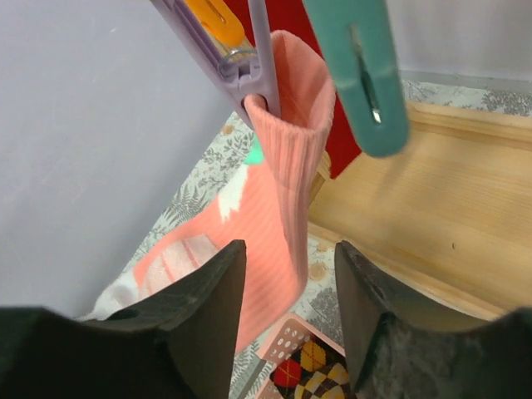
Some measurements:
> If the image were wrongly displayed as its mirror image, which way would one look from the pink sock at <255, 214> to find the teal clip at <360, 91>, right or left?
left
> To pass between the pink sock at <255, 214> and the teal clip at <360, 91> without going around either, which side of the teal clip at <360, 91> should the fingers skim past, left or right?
left
